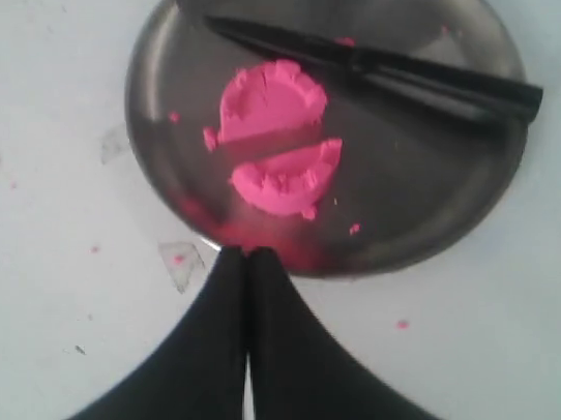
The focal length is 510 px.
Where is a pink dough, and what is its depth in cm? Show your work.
Location: (282, 184)
Endpoints: (284, 153), (301, 213)
Size in the image = sqrt((301 - 284)^2 + (213 - 153)^2) = 62 px
Real size: about 3.8 cm
Depth = focal length * real size / size in the image = 510 * 3.8 / 62 = 31.3 cm
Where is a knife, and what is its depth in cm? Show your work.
Location: (468, 94)
Endpoints: (238, 43), (537, 110)
Size in the image = sqrt((537 - 238)^2 + (110 - 43)^2) = 306 px
Real size: about 19.7 cm
Depth = focal length * real size / size in the image = 510 * 19.7 / 306 = 32.8 cm
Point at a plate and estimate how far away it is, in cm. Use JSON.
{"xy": [420, 177], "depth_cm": 31.7}
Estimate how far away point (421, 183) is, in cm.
31.5
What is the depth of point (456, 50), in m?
0.355
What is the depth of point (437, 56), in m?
0.355
